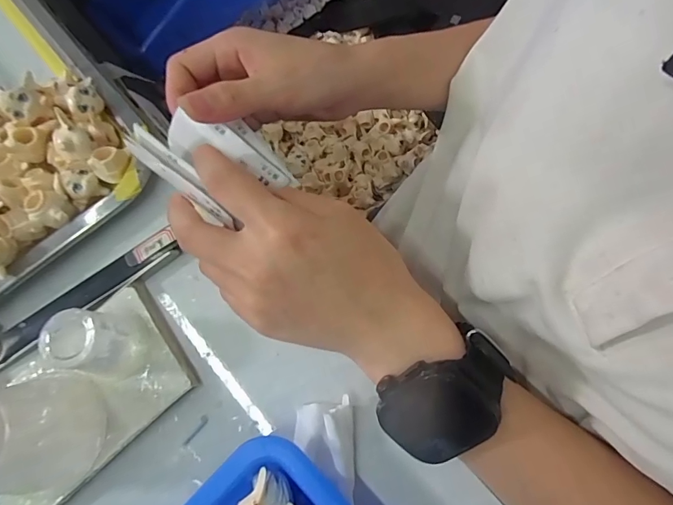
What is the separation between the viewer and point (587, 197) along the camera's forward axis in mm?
152

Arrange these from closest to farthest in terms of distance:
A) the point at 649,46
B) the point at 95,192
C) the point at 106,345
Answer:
the point at 649,46 < the point at 106,345 < the point at 95,192

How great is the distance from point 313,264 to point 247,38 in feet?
0.494

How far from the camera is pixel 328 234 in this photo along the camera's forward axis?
188mm

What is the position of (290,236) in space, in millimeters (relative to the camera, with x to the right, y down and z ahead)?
(-19, -7, 182)

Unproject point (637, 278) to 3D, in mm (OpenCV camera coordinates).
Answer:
(101, 9, 136)

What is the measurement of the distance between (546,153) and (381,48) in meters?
0.144

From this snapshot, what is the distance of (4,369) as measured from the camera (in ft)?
0.819

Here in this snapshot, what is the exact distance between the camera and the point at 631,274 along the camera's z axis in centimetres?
13.9

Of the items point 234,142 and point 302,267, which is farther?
point 234,142

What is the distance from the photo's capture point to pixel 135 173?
0.263 m

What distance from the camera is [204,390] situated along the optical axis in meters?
0.237

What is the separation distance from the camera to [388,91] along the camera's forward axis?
0.278 meters

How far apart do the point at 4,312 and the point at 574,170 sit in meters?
0.309

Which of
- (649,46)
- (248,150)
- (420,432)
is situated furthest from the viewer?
(248,150)

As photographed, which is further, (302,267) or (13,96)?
(13,96)

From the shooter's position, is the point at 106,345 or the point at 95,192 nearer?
the point at 106,345

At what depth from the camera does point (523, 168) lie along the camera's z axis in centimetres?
17.4

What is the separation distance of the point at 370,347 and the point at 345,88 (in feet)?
0.502

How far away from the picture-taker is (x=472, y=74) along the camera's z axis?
283mm

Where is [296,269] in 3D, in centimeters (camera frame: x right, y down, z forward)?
(-1.7, 0.7, 18.3)

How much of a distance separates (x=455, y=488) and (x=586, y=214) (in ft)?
0.479

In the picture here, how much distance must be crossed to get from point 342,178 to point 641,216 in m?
0.318
